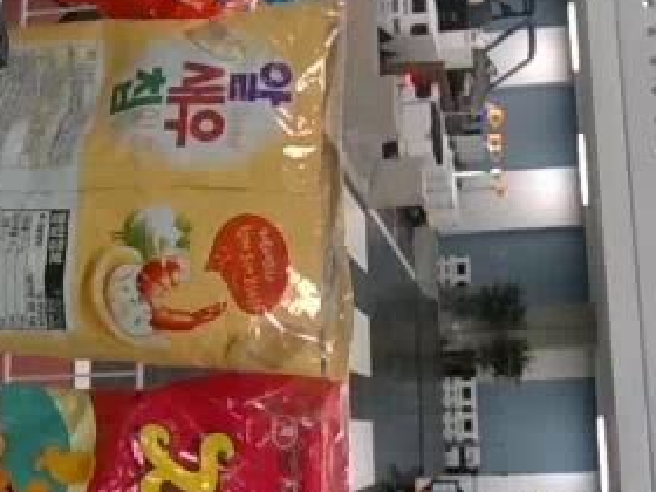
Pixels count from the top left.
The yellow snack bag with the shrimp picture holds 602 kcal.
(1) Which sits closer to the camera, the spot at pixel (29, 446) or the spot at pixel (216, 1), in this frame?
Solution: the spot at pixel (29, 446)
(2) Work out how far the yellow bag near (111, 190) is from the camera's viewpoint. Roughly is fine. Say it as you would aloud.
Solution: forty-three centimetres
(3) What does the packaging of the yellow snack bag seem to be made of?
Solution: Shiny, flexible plastic film
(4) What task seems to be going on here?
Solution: Possibly handling or picking up bagged snacks
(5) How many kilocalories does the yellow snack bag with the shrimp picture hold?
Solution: The yellow snack bag holds 602 kcal.
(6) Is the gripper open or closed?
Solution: The gripper can't be clearly seen in this photo, so I can't tell whether it is open or closed.
